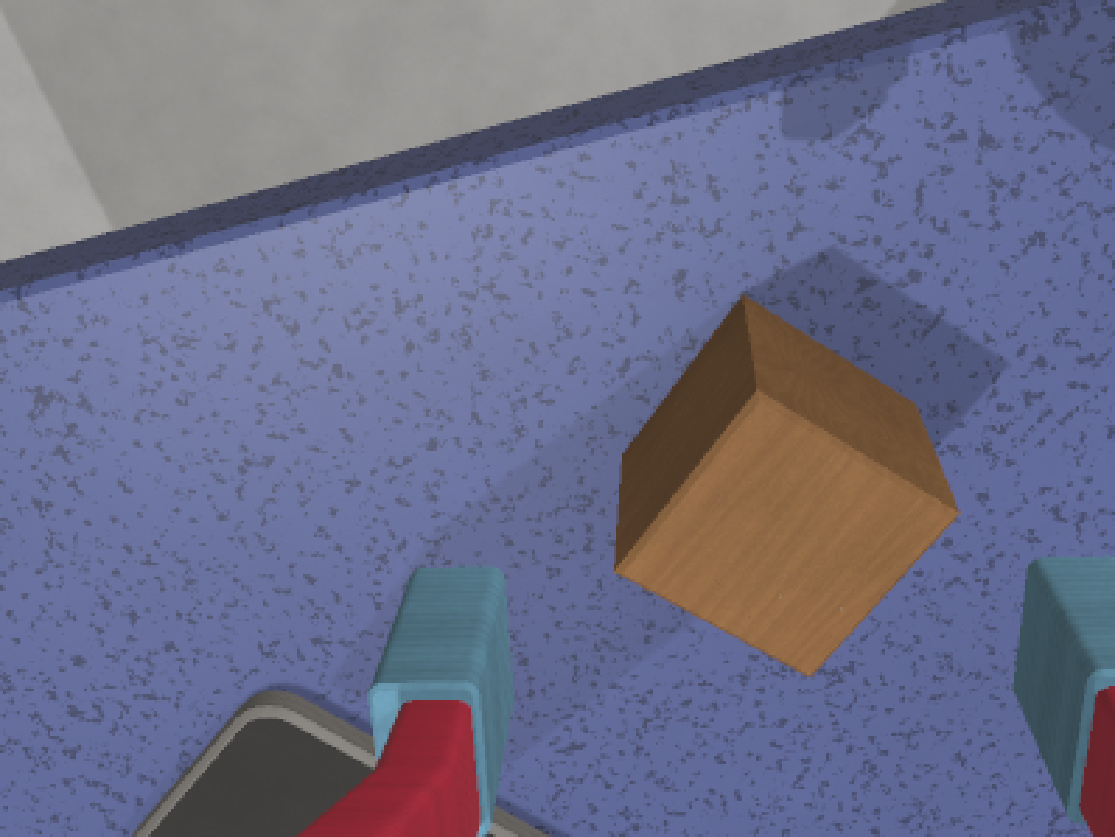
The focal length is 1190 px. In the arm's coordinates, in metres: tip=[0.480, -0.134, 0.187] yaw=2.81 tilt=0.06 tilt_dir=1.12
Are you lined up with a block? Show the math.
Block: at (777, 491)
Going straight down, the gripper lands at: (720, 243)
Error right in the image ≈ 0.008 m
Error up in the image ≈ -0.029 m
Image right, in the arm's axes = (cos(yaw), sin(yaw)) = (cos(2.81), sin(2.81)) = (-0.946, 0.326)
Image up, in the arm's axes = (-sin(yaw), cos(yaw)) = (-0.326, -0.946)
Move = error right × image right + error up × image up = 0.008 × (-0.946, 0.326) + (-0.029) × (-0.326, -0.946) = (0.002, 0.030) m
New position = tip + move = (0.480, -0.134) + (0.002, 0.030) = (0.482, -0.104) m
Distance to move = √(0.002² + 0.030²) = 0.030 m
Lined up (within 0.02 m)? 0.030 ≥ 0.02, so no
